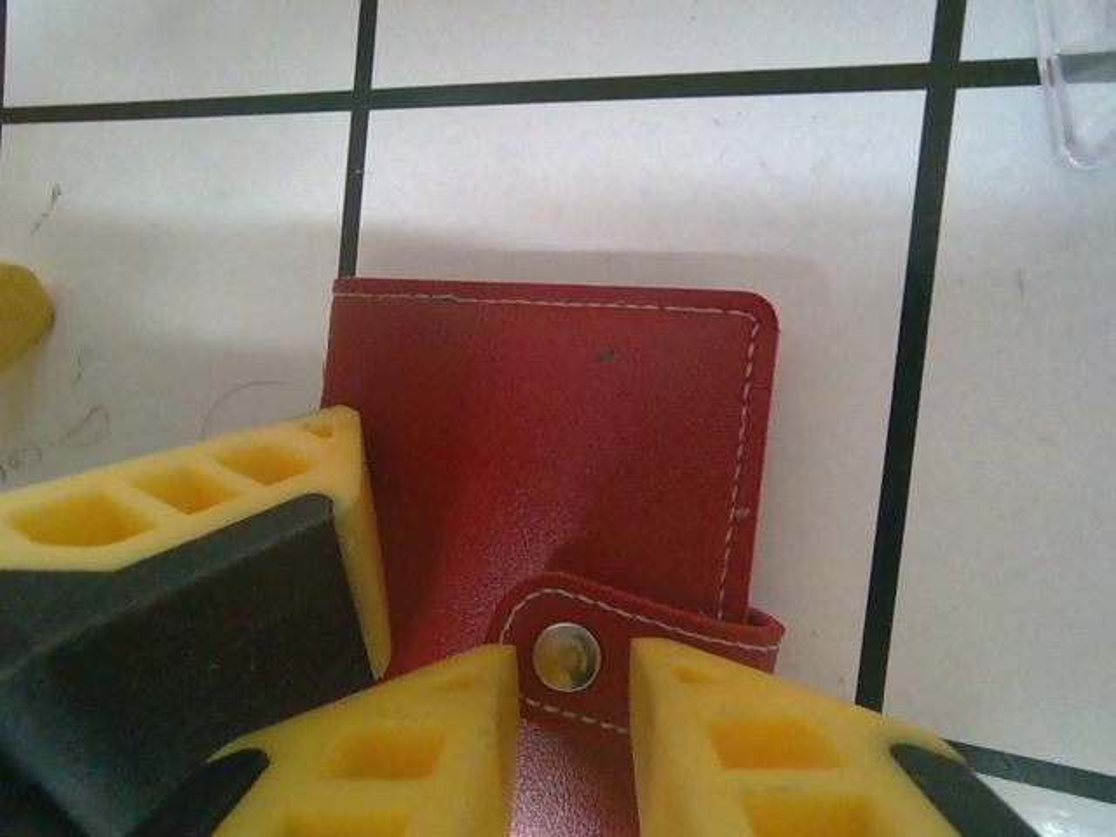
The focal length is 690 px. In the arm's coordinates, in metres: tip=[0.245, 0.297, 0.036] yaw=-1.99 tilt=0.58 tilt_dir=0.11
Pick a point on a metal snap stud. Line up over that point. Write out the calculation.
Metal snap stud: at (567, 653)
Where the gripper would land: (587, 664)
Gap right in the picture ~ -0.003 m
Gap up in the picture ~ 0.001 m
Picture right, in the arm's axes = (cos(yaw), sin(yaw)) = (cos(-1.99), sin(-1.99)) = (-0.407, -0.913)
Picture up, in the arm's axes = (-sin(yaw), cos(yaw)) = (0.913, -0.407)
Move = gap right * picture right + gap up * picture up = -0.003 * (-0.407, -0.913) + 0.001 * (0.913, -0.407) = (0.002, 0.002) m
Goal = tip + move = (0.245, 0.297) + (0.002, 0.002) = (0.247, 0.299) m
Distance to move = sqrt(0.002**2 + 0.002**2) = 0.003 m
Lined up to begin with (within 0.02 m)? 0.003 < 0.02, so yes
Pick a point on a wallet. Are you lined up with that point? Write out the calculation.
Wallet: at (567, 435)
Where the gripper would land: (587, 664)
Gap right in the picture ~ -0.003 m
Gap up in the picture ~ 0.032 m
Picture right, in the arm's axes = (cos(yaw), sin(yaw)) = (cos(-1.99), sin(-1.99)) = (-0.407, -0.913)
Picture up, in the arm's axes = (-sin(yaw), cos(yaw)) = (0.913, -0.407)
Move = gap right * picture right + gap up * picture up = -0.003 * (-0.407, -0.913) + 0.032 * (0.913, -0.407) = (0.030, -0.010) m
Goal = tip + move = (0.245, 0.297) + (0.030, -0.010) = (0.275, 0.287) m
Distance to move = sqrt(0.030**2 + (-0.010)**2) = 0.032 m
Lined up (within 0.02 m)? 0.032 >= 0.02, so no
